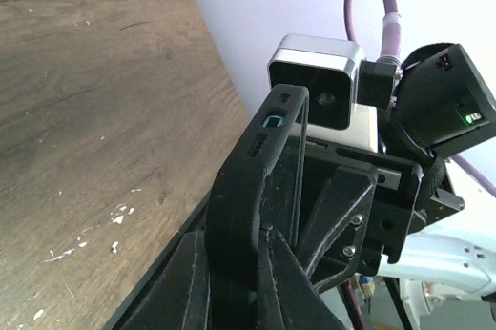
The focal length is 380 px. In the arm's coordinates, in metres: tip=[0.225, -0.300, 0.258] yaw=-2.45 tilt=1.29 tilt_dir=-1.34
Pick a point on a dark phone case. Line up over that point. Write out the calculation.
Dark phone case: pixel (237, 200)
Going straight down, the gripper lands: left of the image
Error right in the image ≈ -0.015 m (as if seen from straight overhead; perspective puts the point's pixel right of the landing spot)
Error up in the image ≈ 0.007 m
Image right, in the arm's axes = (cos(yaw), sin(yaw)) = (cos(-2.45), sin(-2.45)) = (-0.770, -0.638)
Image up, in the arm's axes = (-sin(yaw), cos(yaw)) = (0.638, -0.770)
Move = error right × image right + error up × image up = -0.015 × (-0.770, -0.638) + 0.007 × (0.638, -0.770) = (0.016, 0.004) m
Target = tip + move = (0.225, -0.300) + (0.016, 0.004) = (0.241, -0.296) m
Length of the move = √(0.016² + 0.004²) = 0.016 m
Lined up to begin with (within 0.02 m)? 0.016 < 0.02, so yes
